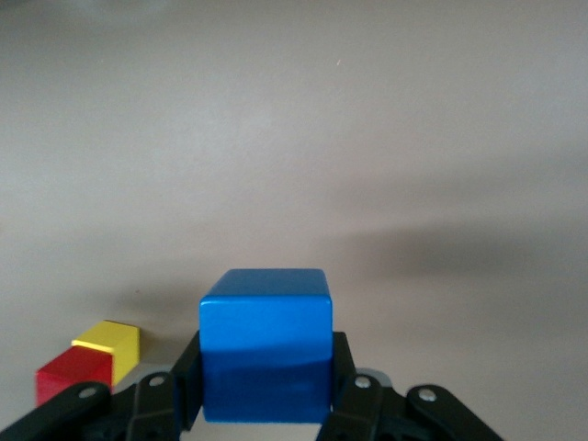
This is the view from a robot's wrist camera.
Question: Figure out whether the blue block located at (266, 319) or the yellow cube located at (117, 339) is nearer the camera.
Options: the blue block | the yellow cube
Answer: the blue block

